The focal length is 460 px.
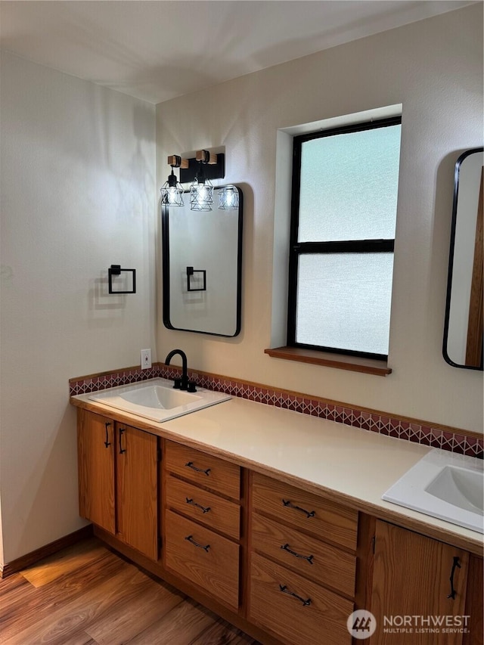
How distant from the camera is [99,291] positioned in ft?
8.50

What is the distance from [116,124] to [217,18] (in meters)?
1.00

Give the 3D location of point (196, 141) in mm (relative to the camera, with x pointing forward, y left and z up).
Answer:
(2588, 260, 1026)

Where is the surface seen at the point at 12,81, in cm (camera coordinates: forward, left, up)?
(214, 108, 114)

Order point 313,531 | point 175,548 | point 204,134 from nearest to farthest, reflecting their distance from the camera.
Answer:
point 313,531
point 175,548
point 204,134

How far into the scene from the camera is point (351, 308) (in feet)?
7.29

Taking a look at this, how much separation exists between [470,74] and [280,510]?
1.76m

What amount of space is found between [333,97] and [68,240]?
1498mm

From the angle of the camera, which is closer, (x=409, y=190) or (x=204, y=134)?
(x=409, y=190)

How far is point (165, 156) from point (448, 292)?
6.03 ft

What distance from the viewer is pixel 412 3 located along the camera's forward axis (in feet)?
5.50

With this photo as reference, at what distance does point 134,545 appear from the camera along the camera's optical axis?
2.27 m

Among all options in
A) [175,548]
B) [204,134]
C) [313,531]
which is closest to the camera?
[313,531]

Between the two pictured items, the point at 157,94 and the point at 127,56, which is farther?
the point at 157,94

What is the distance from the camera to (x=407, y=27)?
1.82 meters

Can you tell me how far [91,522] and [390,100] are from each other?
2.66 m

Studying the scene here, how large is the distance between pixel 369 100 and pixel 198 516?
76.2 inches

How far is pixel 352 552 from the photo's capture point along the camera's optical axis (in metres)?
1.51

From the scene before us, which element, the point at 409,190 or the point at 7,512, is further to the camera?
the point at 7,512

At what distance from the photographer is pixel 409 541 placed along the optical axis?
4.48 feet

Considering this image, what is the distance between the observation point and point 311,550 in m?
1.60

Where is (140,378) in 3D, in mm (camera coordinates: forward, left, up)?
(2855, 637, -351)

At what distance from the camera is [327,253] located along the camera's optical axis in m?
2.29
